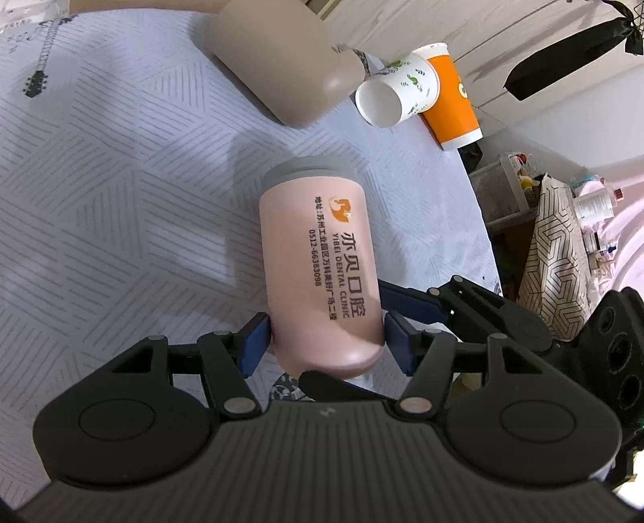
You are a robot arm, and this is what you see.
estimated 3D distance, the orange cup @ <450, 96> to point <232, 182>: 289 mm
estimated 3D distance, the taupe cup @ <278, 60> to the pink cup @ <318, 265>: 133 mm
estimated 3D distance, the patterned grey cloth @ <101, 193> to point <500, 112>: 1301 mm
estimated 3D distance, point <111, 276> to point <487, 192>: 1143 mm
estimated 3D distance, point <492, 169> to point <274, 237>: 1064 mm
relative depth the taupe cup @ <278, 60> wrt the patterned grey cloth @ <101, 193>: 32 mm
